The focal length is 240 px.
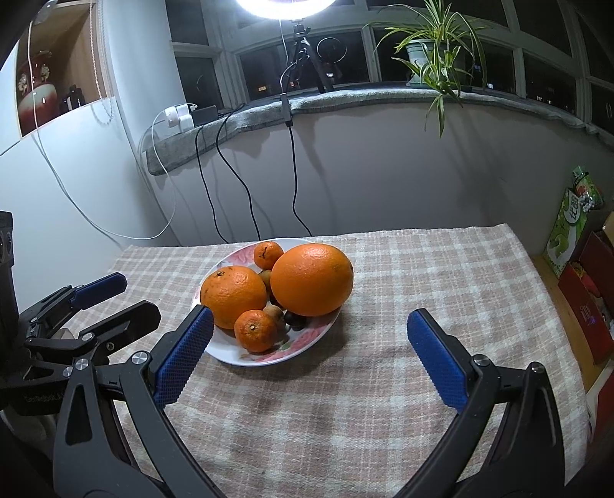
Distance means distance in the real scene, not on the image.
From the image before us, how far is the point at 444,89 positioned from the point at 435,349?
335mm

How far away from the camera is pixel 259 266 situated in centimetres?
28.3

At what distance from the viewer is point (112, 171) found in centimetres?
43.0

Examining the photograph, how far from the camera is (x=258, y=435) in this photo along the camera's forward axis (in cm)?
14.7

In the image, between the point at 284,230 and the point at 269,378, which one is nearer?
the point at 269,378

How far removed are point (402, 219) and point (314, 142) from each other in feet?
0.865

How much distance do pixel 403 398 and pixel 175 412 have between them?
221mm

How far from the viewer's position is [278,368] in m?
0.203

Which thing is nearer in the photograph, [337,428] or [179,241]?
[337,428]

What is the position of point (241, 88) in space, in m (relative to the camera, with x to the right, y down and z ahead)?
(-0.351, -0.807, 1.019)

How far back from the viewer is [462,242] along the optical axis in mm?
285

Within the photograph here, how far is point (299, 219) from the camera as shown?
564 millimetres

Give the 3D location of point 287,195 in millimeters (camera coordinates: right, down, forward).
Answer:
(-49, -106, 528)

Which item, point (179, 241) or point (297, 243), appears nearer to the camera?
point (297, 243)

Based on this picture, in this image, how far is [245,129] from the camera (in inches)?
16.67

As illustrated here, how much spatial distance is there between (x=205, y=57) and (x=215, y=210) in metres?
0.884

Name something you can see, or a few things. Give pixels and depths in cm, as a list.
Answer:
- checked cloth (384, 383): 17.2 cm
- flowered white plate (246, 358): 18.7 cm

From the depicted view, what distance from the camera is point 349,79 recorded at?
0.969 metres
